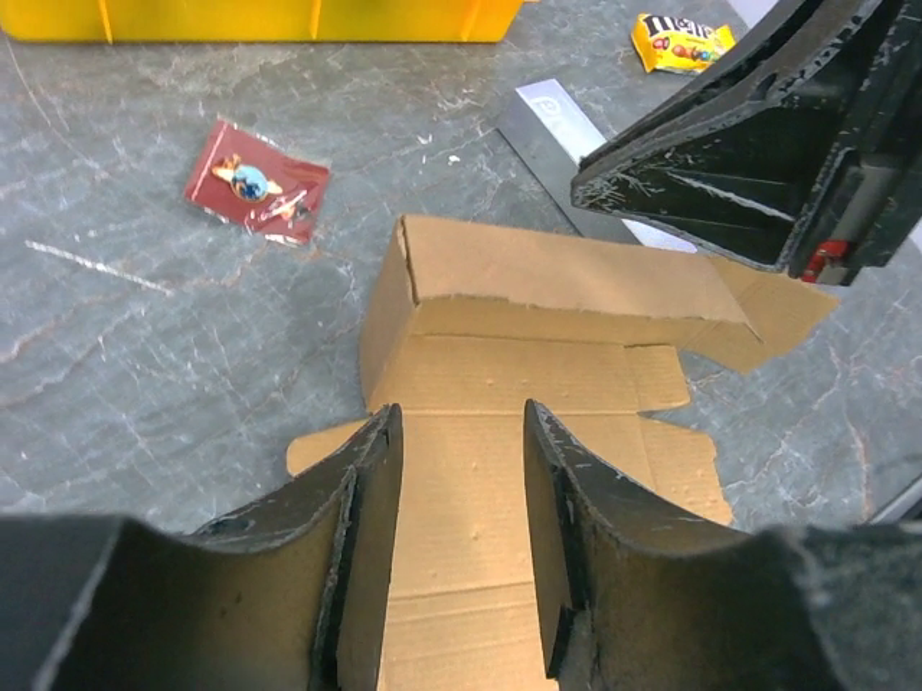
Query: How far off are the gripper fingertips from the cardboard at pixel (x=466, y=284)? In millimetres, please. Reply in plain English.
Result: Something like 99 mm.
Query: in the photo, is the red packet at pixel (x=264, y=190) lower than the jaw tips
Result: No.
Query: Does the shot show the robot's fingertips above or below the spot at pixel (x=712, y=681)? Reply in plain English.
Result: In the shot, the robot's fingertips are above the spot at pixel (x=712, y=681).
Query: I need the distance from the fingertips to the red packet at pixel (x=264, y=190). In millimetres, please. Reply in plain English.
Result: 241 mm, roughly.
